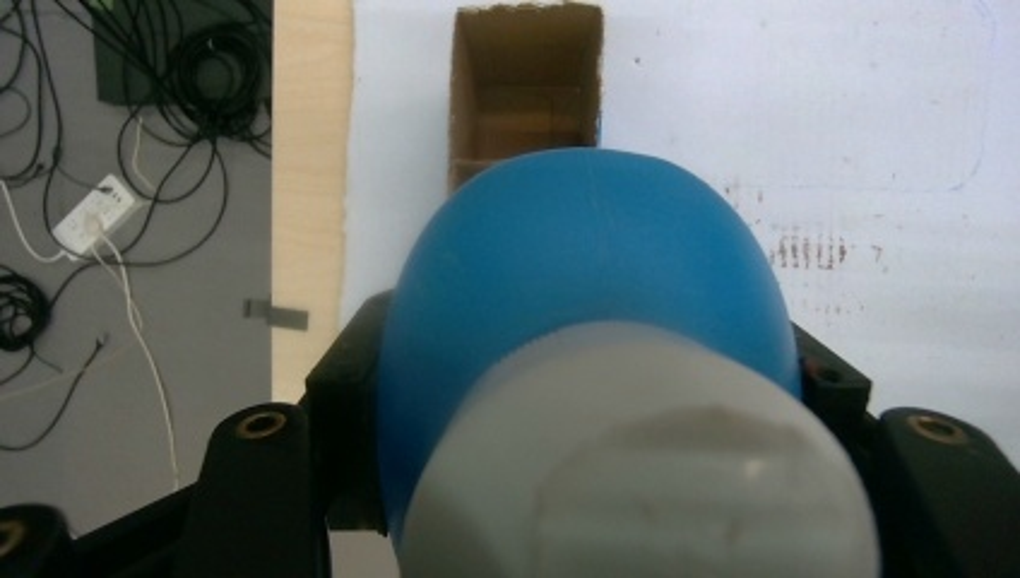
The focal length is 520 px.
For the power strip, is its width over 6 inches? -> No.
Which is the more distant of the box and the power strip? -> power strip
